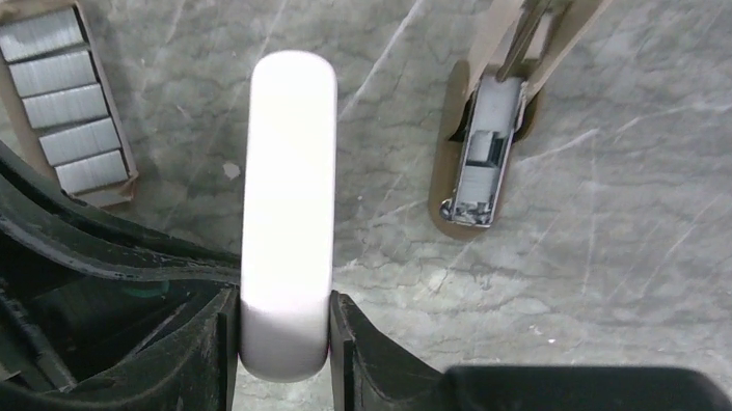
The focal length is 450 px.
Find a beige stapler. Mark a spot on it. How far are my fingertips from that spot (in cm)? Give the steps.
Where the fingertips would meet: pixel (287, 303), depth ~ 14.9 cm
Beige stapler: pixel (531, 30), depth ~ 12.1 cm
Ahead = object depth - fingertip depth = 12.1 - 14.9 = -2.8 cm
Right of the fingertips ~ 6.7 cm
Down from the fingertips ~ -7.7 cm
Total distance = sqrt(ahead**2 + right**2 + down**2) = sqrt((-2.8)**2 + 6.7**2 + (-7.7)**2) = 10.6 cm
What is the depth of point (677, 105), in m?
0.166
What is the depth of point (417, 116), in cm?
17.6
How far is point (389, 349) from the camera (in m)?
0.094
